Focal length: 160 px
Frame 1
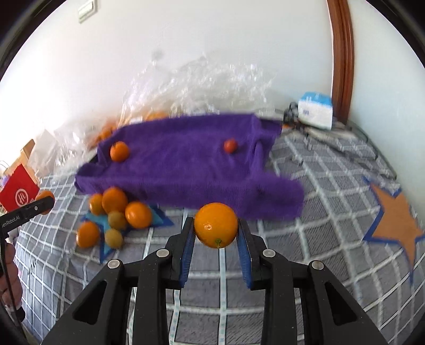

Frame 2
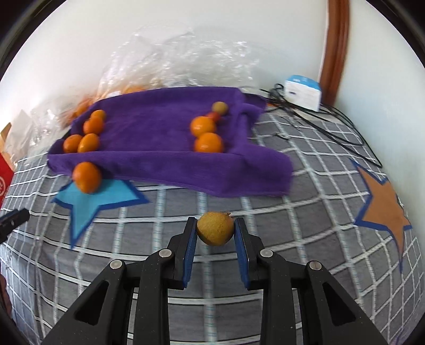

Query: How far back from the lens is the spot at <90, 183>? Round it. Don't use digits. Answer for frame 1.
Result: Twenty-one centimetres
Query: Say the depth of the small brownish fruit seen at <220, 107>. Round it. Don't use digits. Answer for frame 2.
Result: Twenty-five centimetres
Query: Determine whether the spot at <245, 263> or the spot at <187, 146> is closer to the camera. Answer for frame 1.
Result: The spot at <245, 263>
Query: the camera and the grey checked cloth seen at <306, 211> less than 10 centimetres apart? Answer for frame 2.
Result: No
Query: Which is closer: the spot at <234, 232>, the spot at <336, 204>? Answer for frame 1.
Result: The spot at <234, 232>
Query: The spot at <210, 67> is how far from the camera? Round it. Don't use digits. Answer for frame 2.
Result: Thirty-three centimetres
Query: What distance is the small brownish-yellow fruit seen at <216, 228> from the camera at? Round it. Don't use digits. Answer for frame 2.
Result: Ten centimetres
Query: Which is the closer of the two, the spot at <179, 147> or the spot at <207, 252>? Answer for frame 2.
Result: The spot at <207, 252>
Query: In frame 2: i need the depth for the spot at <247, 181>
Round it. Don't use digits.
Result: Sixteen centimetres
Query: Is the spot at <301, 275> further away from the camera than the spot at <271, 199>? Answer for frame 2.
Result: No
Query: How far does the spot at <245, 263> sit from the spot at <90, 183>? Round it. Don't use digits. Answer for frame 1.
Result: Twenty-seven centimetres
